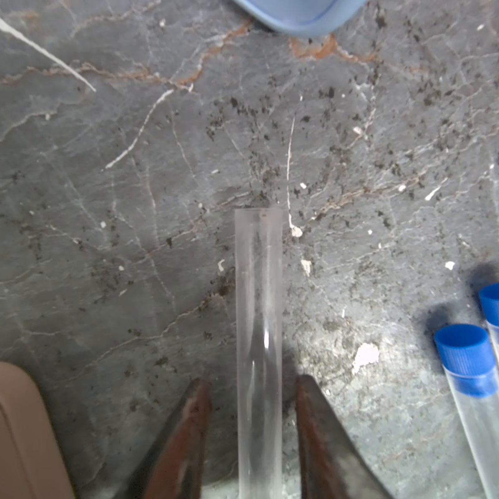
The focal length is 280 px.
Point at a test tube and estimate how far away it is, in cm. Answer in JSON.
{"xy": [255, 425], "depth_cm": 9.7}
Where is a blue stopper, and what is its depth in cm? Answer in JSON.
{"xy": [463, 340], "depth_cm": 9.6}
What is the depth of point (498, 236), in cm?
10.7
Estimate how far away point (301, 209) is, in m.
0.100
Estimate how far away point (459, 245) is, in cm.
10.6
